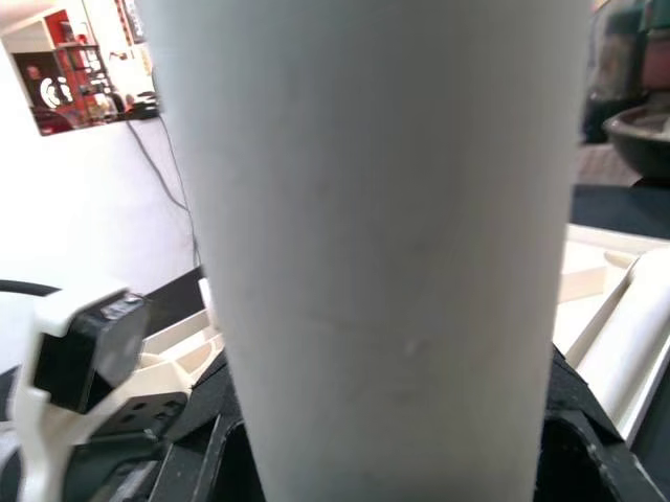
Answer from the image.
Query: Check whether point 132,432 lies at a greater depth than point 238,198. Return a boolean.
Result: True
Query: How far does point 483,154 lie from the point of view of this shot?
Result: 4.5 centimeters.
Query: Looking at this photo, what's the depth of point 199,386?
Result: 7.4 centimeters.
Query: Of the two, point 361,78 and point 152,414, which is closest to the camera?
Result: Point 361,78.
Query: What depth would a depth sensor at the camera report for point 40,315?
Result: 15.6 centimeters.
